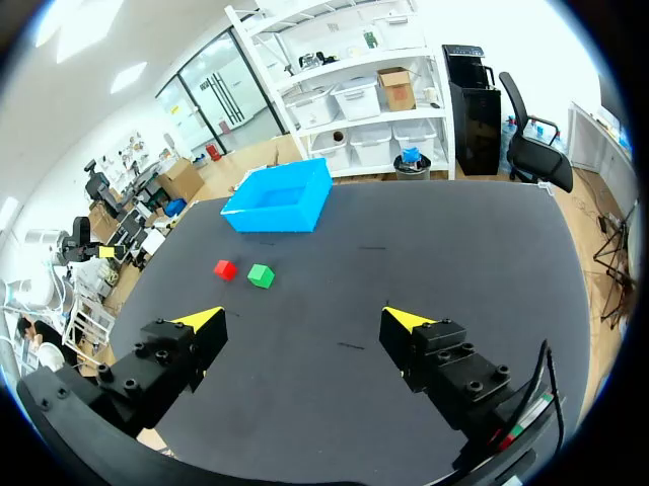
Input: closer one? the spot at [203, 317] / the spot at [181, 142]
Use a full sentence.
Output: Comparing how far the spot at [203, 317] and the spot at [181, 142] are from the camera, the nearer is the spot at [203, 317].
Input: How far does the camera sit from the spot at [267, 57], in meters? Tell me briefly.
Output: The depth of the spot at [267, 57] is 2.34m.
Input: Estimate how far from the lens the spot at [204, 222] is. Measure in meters. Tell me briefly.
Output: The camera is separated from the spot at [204, 222] by 0.64m.
Input: How far is the spot at [342, 117] from me, looking through this camera, in meters? Tell me briefly.
Output: The depth of the spot at [342, 117] is 1.30m.
